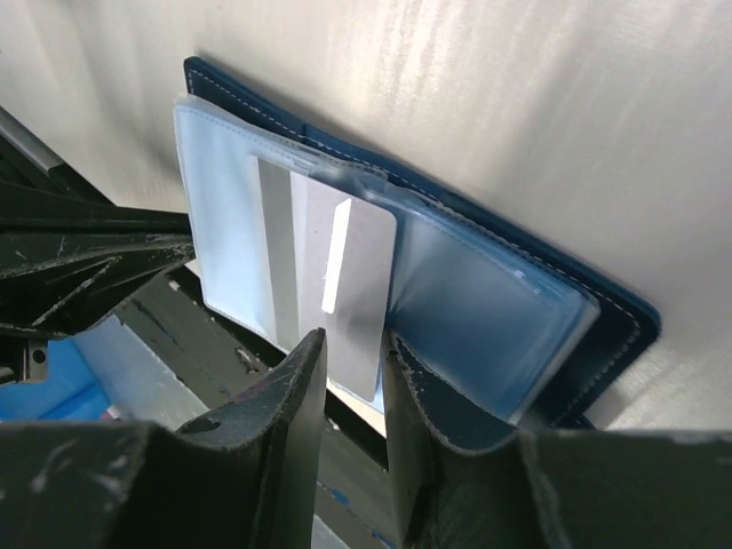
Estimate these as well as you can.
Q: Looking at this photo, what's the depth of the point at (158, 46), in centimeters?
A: 16.1 cm, roughly.
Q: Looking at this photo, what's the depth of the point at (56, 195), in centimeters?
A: 16.7 cm, roughly.
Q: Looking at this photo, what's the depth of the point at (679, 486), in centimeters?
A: 3.1 cm, roughly.
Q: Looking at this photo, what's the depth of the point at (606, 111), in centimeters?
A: 8.3 cm, roughly.
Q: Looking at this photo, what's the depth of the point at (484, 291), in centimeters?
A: 11.4 cm, roughly.
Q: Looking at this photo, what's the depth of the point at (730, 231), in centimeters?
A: 8.0 cm, roughly.
